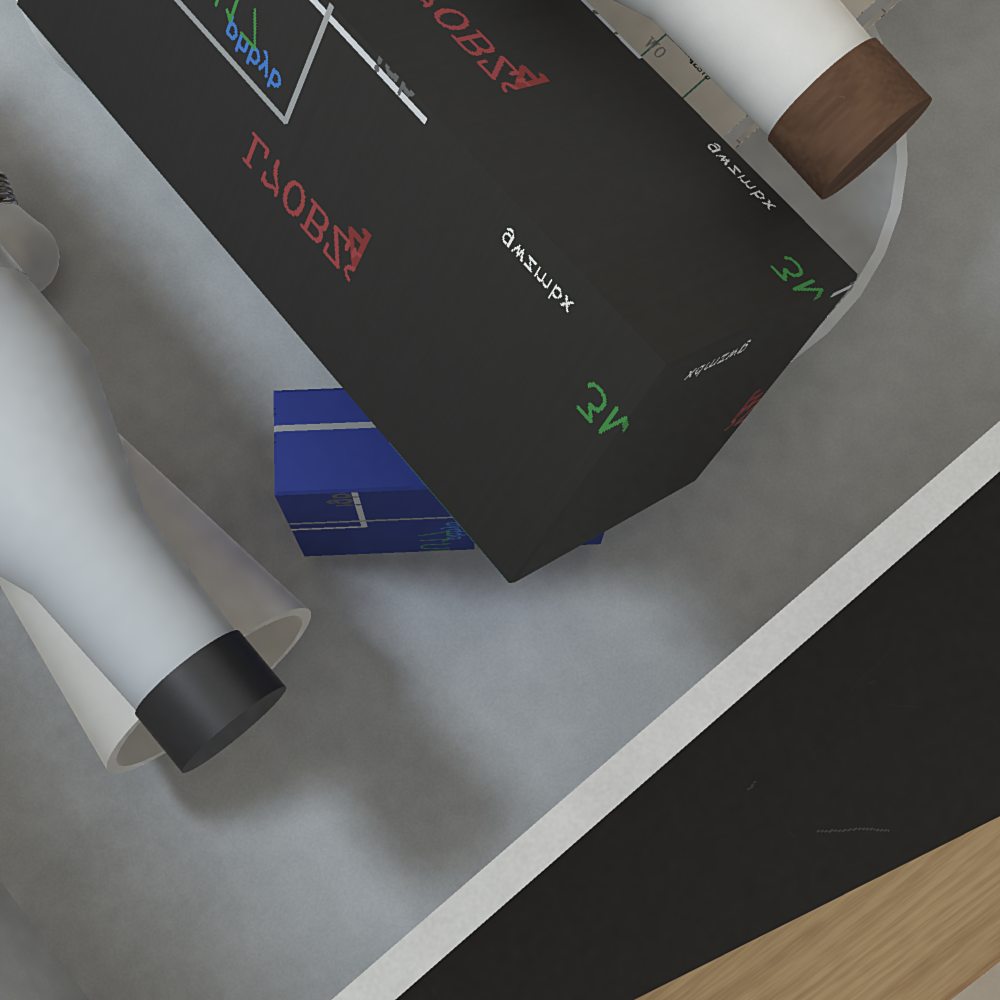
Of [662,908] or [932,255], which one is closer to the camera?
[662,908]

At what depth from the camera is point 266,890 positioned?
1.417ft

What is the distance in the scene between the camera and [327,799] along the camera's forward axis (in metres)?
0.438

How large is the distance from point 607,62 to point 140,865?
0.805 ft

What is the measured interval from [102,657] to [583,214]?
0.480 feet

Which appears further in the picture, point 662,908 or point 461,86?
point 662,908

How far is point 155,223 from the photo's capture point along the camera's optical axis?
48.0 cm

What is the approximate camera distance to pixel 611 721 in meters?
0.445

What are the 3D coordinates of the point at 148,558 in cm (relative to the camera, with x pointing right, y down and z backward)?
(-7.9, 1.3, -35.8)

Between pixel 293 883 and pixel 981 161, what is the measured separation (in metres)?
0.298

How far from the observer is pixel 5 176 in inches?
18.52

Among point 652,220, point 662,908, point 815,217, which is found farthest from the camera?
point 815,217

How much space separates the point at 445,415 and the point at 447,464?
11 mm

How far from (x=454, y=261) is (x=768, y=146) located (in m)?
0.193

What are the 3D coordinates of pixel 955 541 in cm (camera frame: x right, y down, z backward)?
(13.2, 1.2, -46.2)

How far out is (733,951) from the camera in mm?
433

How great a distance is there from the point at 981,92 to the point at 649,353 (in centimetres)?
25.5

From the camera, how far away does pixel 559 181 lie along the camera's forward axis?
314 mm

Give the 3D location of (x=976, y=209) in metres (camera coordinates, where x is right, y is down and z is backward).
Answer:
(0.145, -0.089, -0.485)

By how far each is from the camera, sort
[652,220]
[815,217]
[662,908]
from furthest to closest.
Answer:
[815,217] > [662,908] > [652,220]

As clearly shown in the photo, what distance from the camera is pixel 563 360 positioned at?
310 mm

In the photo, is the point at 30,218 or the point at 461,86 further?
the point at 30,218

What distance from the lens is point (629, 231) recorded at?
12.33 inches
